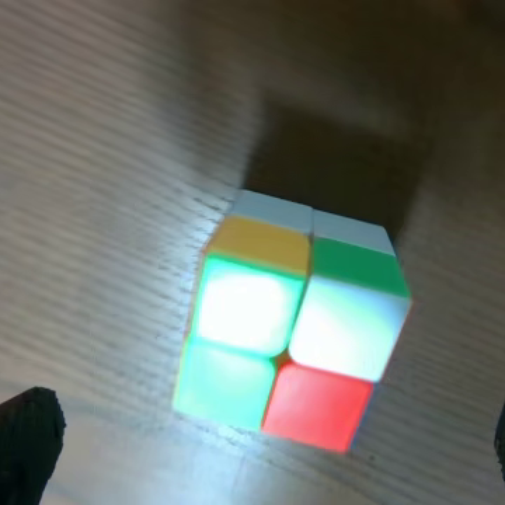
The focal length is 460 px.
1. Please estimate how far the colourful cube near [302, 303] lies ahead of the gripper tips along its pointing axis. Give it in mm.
Approximately 19 millimetres
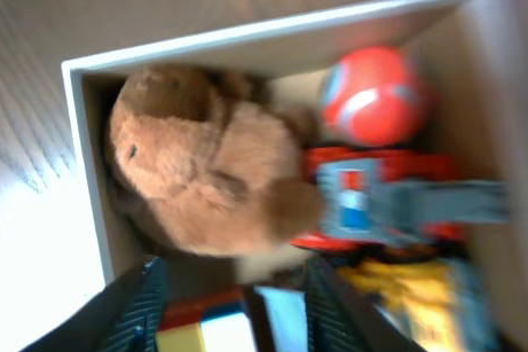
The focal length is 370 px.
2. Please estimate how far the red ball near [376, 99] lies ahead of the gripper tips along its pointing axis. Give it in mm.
Approximately 114 millimetres
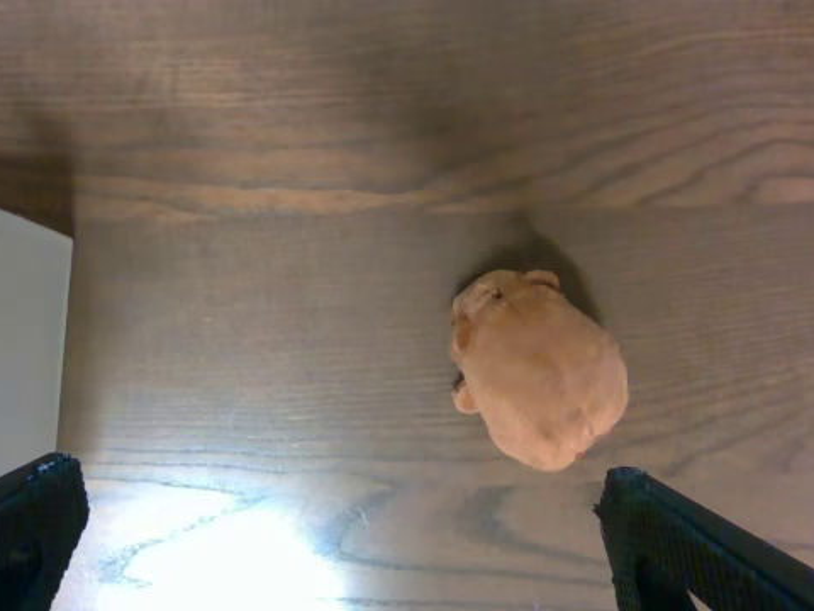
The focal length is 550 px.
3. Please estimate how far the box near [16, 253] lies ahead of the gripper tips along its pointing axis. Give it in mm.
Approximately 210 millimetres
